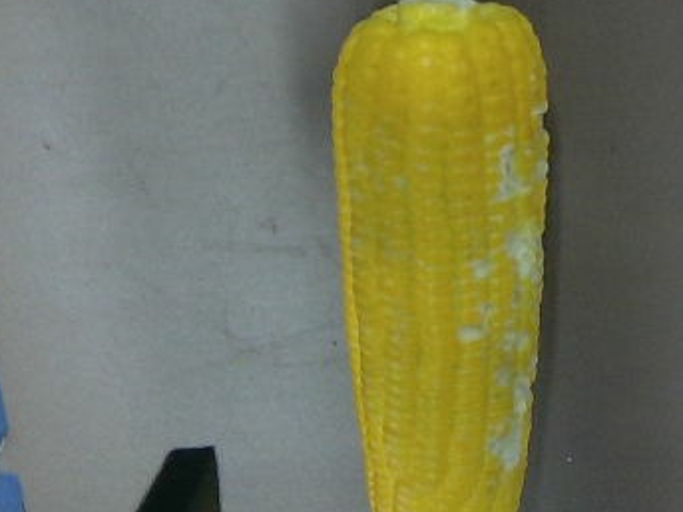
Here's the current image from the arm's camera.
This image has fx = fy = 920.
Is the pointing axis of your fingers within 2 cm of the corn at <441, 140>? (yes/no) no
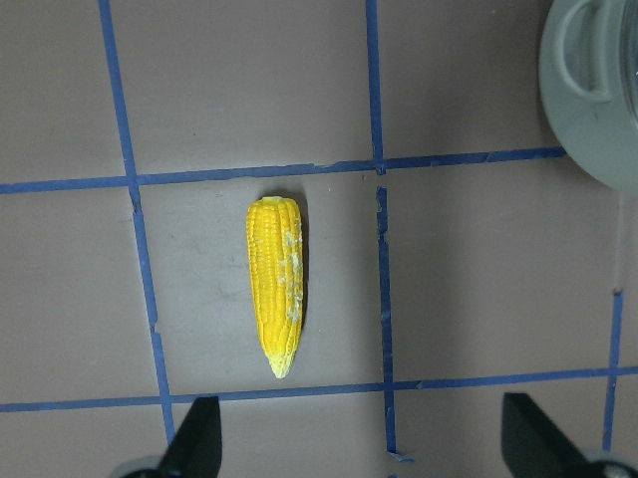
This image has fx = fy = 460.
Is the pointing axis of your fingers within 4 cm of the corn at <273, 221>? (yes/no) no
